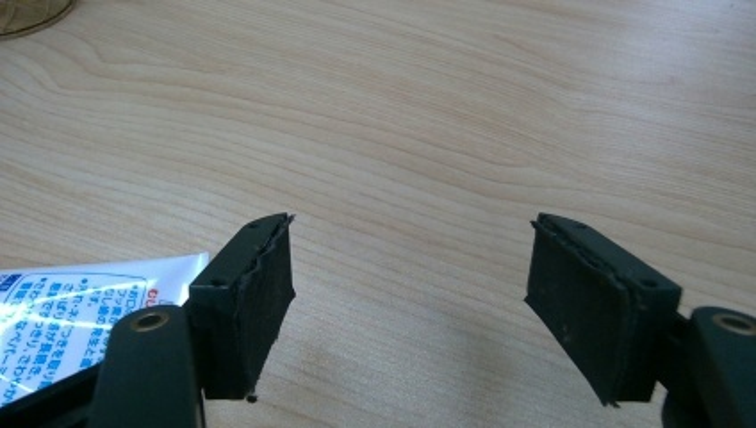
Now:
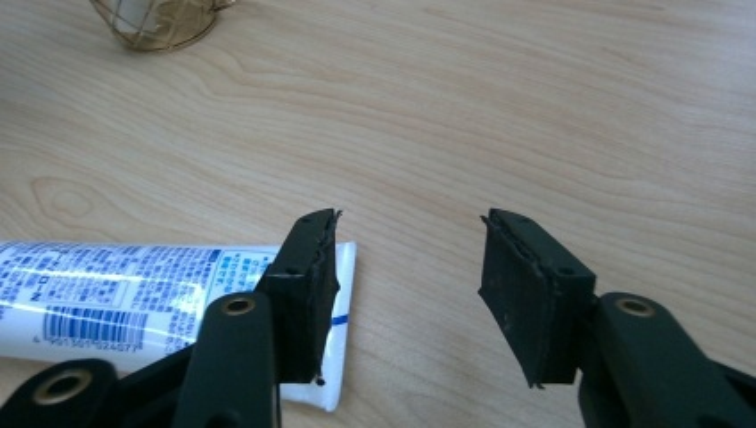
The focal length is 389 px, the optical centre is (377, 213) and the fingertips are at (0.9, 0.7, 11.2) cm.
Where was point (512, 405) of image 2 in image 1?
out of view
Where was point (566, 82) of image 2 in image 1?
[457, 69]
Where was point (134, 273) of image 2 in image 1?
out of view
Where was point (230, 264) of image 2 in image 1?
[30, 292]
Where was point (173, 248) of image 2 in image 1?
out of view
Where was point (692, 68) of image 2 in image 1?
[579, 55]
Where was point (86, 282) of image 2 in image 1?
out of view
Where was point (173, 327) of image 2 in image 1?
out of view
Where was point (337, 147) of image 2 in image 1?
[205, 144]
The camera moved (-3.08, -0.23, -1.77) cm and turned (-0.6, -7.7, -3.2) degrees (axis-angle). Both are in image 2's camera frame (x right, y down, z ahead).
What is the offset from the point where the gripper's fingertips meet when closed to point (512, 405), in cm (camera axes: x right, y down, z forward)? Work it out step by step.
Same point in image 1: out of view, so can't triangulate
Depth by eye ~ 12.8 cm
Right of the camera = (x - centre x) * depth / focal length = (512 - 377) * 12.8 / 389 = 4.4 cm
Down from the camera = (y - centre y) * depth / focal length = (405 - 213) * 12.8 / 389 = 6.3 cm
Offset = (right, down, depth) - fingertips = (4.4, 6.3, 12.8) - (0.9, 0.7, 11.2) = (3.5, 5.6, 1.6) cm
Between the fingers? no
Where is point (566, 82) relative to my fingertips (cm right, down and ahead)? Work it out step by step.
Same point in image 1: (457, 69)
Lens distortion: small
Without the rotation = (457, 69) rotated by (0.6, 7.7, 3.2) degrees = (522, 65)
Disparity in x = 522 - 566 = -44 px
Pixels from centre = 522 - 377 = 145 px
Depth = (focal length * move right - pixels from centre * move ahead) / disparity = (389 * (-3.08) - 145 * (-1.77)) / (-44) = (-1198.12 - (-256.65)) / (-44) = -941.47 / (-44) = 21.4 cm
Right of the camera = (x - centre x) * depth / focal length = (566 - 377) * 21.4 / 389 = 10.4 cm
Down from the camera = (y - centre y) * depth / focal length = (82 - 213) * 21.4 / 389 = -7.2 cm
Offset = (right, down, depth) - fingertips = (10.4, -7.2, 21.4) - (0.9, 0.7, 11.2) = (9.5, -7.9, 10.2) cm
Between the fingers? no
